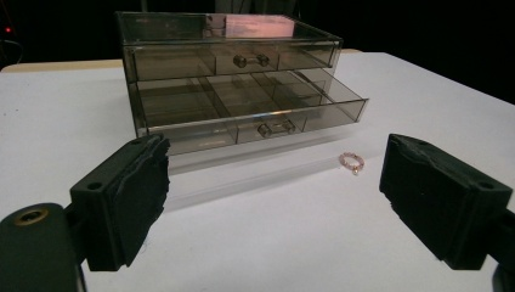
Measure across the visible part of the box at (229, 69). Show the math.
Actual size ≈ 23.1 cm
Endpoints: (128, 86), (338, 51)
Size in pixels = sqrt((338 - 128)^2 + (86 - 51)^2) = 213 px
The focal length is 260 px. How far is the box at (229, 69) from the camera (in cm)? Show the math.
Depth = focal length * actual size / size in pixels = 260 * 23.1 / 213 = 28.2 cm
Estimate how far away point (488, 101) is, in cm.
48.3
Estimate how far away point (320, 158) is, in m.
0.28
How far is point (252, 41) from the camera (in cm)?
25.5
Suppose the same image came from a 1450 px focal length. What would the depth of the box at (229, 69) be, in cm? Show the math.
Depth = focal length * actual size / size in pixels = 1450 * 23.1 / 213 = 157.3 cm
